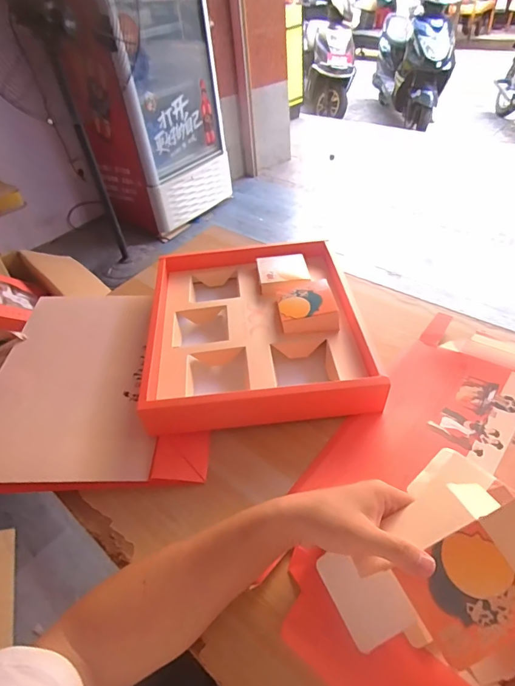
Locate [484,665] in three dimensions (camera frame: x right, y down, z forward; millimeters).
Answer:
(202, 287, 370)

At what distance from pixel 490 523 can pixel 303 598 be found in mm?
194

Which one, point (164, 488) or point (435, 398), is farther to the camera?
point (435, 398)

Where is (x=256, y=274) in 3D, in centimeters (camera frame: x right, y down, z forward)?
(-0.2, -12.1, 73.9)

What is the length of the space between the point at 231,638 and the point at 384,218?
2536mm

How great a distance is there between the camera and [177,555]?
1.284ft

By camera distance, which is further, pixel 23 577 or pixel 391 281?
pixel 391 281

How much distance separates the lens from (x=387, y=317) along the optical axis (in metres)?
0.692

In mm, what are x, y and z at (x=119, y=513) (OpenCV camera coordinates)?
(-167, 207, 505)

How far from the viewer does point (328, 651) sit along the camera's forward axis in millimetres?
388

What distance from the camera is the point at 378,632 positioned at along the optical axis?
37.4cm

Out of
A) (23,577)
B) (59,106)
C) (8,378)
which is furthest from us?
(59,106)

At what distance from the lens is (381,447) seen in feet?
1.746

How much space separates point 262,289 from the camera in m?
0.714

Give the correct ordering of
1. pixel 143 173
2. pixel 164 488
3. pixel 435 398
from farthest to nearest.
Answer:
pixel 143 173 → pixel 435 398 → pixel 164 488

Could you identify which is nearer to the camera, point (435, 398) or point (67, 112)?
point (435, 398)

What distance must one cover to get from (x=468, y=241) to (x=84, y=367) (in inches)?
88.12

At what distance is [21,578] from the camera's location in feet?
3.825

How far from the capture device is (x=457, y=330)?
650 millimetres

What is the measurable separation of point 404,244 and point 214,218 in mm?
1132

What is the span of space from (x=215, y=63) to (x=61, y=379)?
7.970 feet

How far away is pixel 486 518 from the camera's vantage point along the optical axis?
0.353 metres

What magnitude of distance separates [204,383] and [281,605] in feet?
0.995
